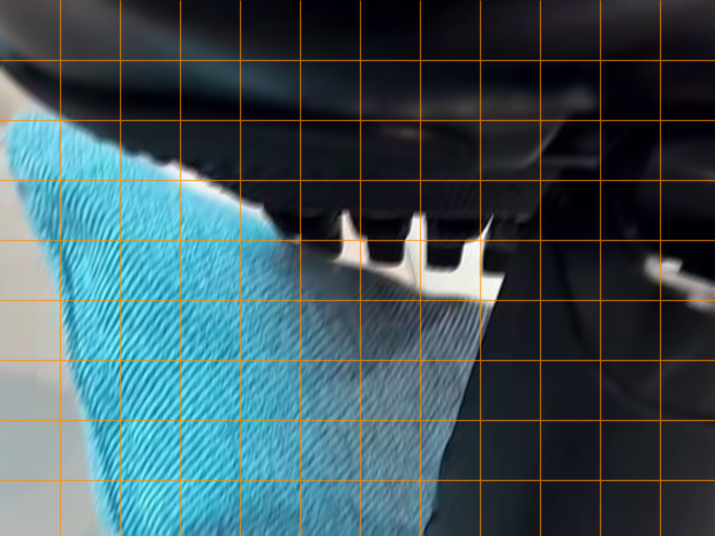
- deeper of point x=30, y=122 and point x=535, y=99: Point x=30, y=122.
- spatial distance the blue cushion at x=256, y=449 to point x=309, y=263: 0.043 meters.
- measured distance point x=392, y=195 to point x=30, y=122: 0.089 meters.
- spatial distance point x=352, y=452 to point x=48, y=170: 0.085 meters.
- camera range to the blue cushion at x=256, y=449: 0.104 meters.
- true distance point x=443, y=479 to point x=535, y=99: 0.060 meters.
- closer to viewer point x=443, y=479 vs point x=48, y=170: Point x=443, y=479.
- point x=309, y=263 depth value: 0.118 meters.
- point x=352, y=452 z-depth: 0.108 meters.
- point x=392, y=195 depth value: 0.073 meters.
